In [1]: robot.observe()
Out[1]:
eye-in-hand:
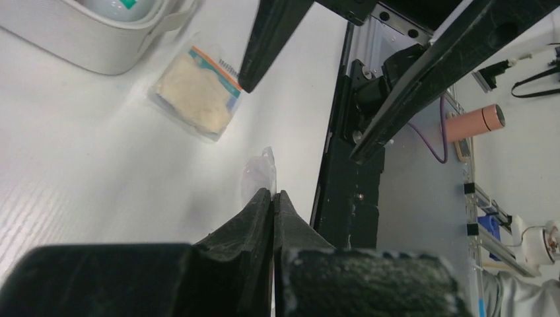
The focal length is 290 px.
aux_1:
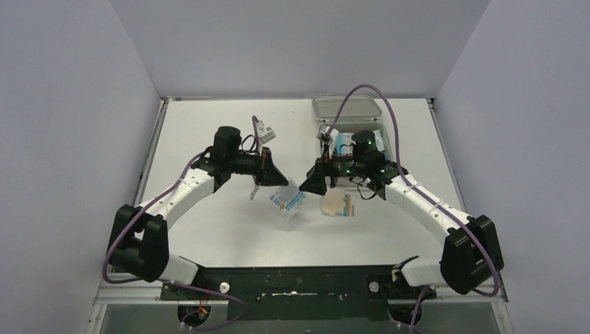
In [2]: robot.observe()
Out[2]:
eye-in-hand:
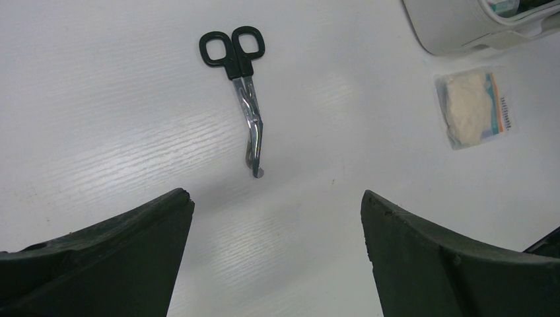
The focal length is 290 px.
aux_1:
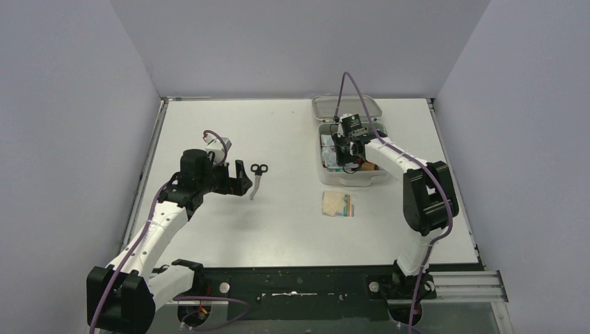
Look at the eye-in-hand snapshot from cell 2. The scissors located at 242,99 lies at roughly 276 mm from the camera.
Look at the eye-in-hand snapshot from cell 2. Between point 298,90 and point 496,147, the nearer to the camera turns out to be point 298,90.
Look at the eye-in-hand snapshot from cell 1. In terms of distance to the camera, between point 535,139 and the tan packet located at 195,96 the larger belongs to point 535,139.
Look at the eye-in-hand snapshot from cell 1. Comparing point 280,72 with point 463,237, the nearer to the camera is point 280,72.
